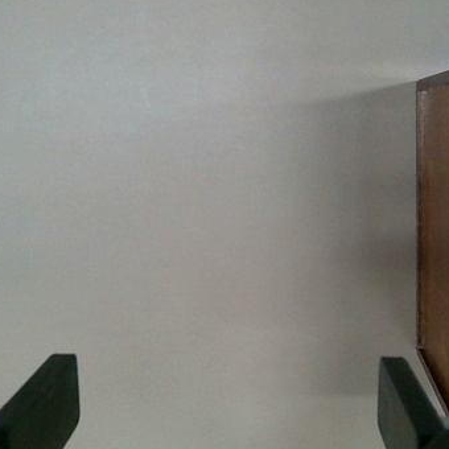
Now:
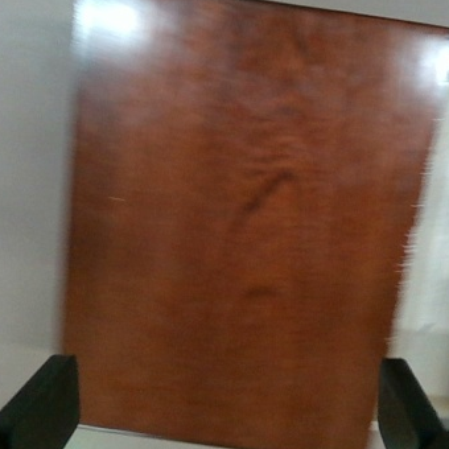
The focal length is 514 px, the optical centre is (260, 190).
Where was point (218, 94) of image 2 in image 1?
out of view
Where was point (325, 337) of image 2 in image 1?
out of view
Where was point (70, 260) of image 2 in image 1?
out of view
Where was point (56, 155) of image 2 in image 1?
[338, 216]
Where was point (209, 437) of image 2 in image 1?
out of view
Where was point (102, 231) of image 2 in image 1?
out of view
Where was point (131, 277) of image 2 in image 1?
out of view
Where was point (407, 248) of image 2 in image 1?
out of view
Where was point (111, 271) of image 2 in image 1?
out of view
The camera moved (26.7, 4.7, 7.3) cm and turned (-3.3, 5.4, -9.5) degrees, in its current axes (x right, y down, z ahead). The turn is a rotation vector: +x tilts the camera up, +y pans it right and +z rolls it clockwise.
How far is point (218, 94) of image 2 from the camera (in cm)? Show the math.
Match in image 1: out of view, so can't triangulate
Depth by eye ≈ 35.7 cm
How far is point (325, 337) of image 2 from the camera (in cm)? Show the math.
Match in image 1: out of view, so can't triangulate
Depth by eye ≈ 38.9 cm
